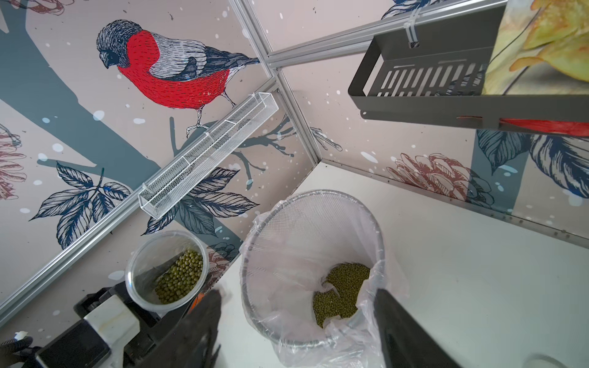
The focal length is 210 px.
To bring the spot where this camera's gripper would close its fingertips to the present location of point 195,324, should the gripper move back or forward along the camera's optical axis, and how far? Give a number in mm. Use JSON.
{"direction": "back", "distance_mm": 19}

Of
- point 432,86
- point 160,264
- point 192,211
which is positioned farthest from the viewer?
point 192,211

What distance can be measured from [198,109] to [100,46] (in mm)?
228

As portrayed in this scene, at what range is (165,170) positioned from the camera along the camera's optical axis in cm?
57.2

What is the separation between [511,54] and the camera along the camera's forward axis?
0.769 ft

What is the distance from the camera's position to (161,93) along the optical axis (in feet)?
1.807

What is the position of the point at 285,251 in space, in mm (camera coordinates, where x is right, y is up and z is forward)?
(-21, -134, 429)

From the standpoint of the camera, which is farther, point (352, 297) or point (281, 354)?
point (352, 297)

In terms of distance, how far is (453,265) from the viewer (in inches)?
17.92

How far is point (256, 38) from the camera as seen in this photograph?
639 mm

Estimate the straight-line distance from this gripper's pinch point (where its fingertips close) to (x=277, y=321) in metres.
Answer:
0.217

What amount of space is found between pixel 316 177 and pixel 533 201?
58.7cm

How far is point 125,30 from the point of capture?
1.565 ft

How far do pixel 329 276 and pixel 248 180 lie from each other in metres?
0.432

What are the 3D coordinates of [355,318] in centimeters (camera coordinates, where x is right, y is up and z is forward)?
(6.9, -14.6, 23.7)

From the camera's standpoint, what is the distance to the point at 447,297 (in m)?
0.426

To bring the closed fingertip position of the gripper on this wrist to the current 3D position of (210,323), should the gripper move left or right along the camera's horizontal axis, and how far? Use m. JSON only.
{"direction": "left", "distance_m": 0.036}

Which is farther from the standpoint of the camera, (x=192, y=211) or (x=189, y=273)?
(x=192, y=211)

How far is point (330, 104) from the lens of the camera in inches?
26.41

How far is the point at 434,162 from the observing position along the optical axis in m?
0.548

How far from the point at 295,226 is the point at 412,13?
0.404m

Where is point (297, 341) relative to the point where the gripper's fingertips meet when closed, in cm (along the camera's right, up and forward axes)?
(0.2, -12.8, 15.3)

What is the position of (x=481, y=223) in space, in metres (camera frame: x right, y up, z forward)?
(0.435, -0.091, 0.482)

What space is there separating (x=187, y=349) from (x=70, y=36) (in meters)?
0.657

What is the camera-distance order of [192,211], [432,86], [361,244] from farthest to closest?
[192,211]
[361,244]
[432,86]

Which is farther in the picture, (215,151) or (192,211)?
(192,211)

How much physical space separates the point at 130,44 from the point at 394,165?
2.523 feet
